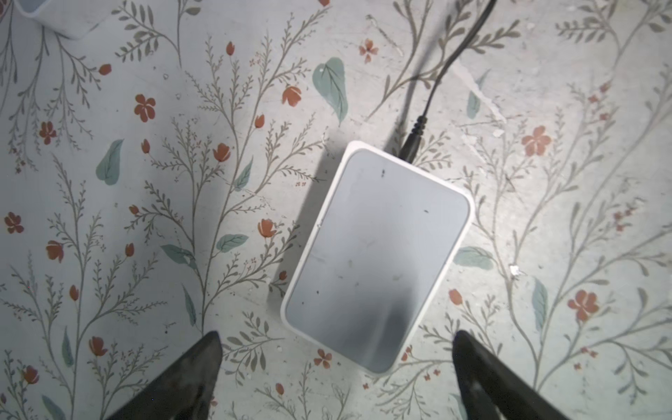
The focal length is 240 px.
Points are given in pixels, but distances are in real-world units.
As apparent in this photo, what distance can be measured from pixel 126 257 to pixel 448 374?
23.0cm

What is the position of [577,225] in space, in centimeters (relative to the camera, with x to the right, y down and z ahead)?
(13.0, 0.8, 12.7)

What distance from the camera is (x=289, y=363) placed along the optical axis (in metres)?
0.159

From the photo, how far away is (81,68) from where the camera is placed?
0.521 feet

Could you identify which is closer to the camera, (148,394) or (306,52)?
(148,394)

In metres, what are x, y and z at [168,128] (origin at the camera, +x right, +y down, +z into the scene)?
(-0.110, -0.050, 0.154)

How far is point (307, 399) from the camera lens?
0.160m

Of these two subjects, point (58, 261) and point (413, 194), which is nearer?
point (413, 194)

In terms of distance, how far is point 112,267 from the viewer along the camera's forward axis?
0.171 meters

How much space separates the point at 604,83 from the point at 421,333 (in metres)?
0.157

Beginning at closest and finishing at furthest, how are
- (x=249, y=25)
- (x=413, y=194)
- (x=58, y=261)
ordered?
(x=413, y=194) → (x=249, y=25) → (x=58, y=261)

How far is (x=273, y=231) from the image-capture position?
0.496ft

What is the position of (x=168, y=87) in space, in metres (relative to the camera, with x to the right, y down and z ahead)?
(-0.108, -0.074, 0.152)

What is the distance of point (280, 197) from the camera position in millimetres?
148

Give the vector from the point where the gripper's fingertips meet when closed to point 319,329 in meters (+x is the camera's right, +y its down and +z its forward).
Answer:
(-0.008, 0.012, 0.038)

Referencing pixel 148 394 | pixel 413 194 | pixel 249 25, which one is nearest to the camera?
pixel 148 394

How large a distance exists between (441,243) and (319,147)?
8.4 centimetres

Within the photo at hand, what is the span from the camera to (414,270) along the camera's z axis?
12.2 cm

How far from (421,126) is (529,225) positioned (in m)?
0.080

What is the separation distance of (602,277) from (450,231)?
0.092 metres

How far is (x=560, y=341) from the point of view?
0.438 feet

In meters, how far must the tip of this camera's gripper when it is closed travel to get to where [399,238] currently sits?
0.057

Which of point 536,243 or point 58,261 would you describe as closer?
point 536,243

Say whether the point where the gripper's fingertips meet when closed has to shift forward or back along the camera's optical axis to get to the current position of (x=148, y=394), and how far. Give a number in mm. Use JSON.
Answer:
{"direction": "back", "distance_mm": 30}

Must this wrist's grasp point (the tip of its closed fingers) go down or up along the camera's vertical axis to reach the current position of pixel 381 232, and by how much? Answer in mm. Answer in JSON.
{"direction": "up", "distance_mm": 40}

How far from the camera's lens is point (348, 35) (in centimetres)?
13.3

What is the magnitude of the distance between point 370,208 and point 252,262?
8.7cm
